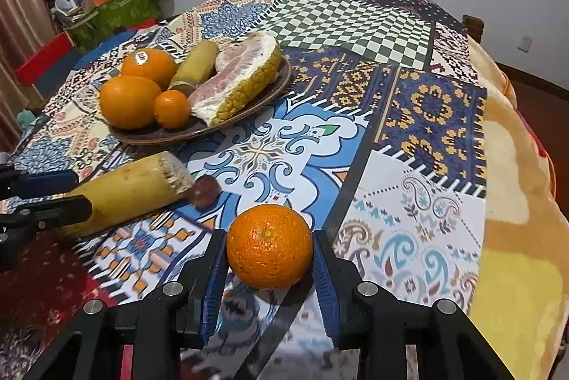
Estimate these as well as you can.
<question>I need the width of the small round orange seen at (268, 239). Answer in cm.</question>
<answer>3.5</answer>
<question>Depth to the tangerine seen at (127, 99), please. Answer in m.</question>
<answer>0.203</answer>
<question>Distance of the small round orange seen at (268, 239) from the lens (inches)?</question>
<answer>3.9</answer>
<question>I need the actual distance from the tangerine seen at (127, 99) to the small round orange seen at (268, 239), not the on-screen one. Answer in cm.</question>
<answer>18.1</answer>
